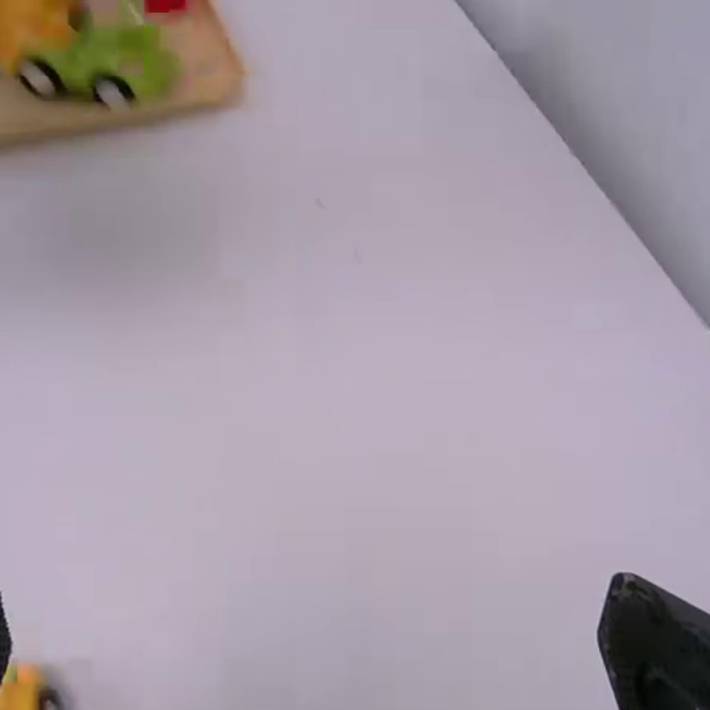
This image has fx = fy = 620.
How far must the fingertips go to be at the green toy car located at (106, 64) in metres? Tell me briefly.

The fingertips are 0.382 m from the green toy car located at (106, 64).

